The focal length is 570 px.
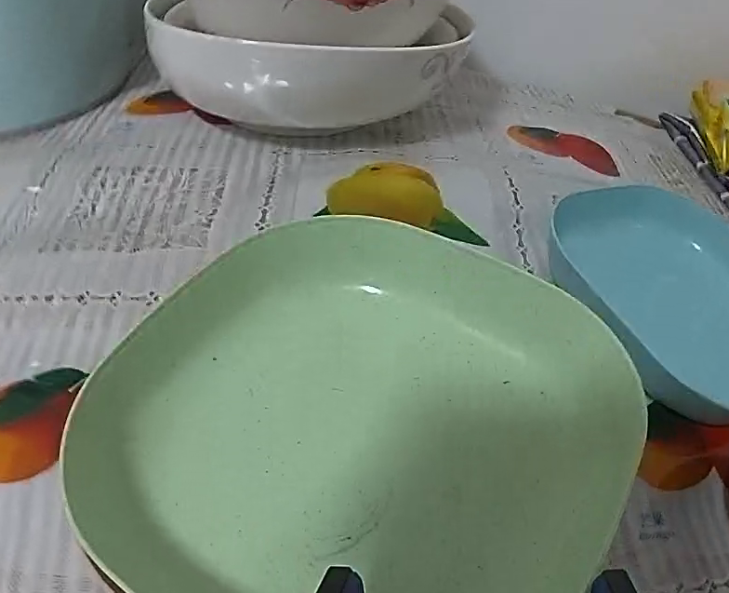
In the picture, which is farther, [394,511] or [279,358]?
[279,358]

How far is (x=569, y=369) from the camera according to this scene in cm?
17.6

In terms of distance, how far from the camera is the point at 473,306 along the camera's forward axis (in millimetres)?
195

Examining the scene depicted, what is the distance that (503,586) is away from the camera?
0.138m

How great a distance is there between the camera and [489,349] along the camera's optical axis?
19.1 centimetres

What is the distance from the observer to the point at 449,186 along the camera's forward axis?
0.974ft

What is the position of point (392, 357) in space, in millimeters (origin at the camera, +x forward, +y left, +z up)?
(190, -9, -20)

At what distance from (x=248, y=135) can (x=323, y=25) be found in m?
0.081

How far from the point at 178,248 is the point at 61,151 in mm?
127

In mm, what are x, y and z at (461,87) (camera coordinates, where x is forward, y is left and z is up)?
(419, -67, 164)

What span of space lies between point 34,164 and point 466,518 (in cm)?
28.9

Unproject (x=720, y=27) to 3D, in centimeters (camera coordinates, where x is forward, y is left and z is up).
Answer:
(42.5, -30.8, 28.0)

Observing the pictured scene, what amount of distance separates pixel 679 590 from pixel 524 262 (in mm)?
163

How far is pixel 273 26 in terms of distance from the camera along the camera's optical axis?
26.3 centimetres

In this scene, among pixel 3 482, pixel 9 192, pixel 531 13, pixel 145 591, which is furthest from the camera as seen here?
pixel 531 13

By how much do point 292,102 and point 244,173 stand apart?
0.042 metres

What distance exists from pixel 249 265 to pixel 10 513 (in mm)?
114

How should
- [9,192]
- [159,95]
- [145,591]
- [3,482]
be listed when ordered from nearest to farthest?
[145,591]
[3,482]
[9,192]
[159,95]

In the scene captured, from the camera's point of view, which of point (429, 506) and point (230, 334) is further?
point (230, 334)

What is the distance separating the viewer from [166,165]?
28.3cm

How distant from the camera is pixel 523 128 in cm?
37.8

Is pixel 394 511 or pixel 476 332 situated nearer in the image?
pixel 394 511

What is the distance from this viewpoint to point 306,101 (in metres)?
0.273
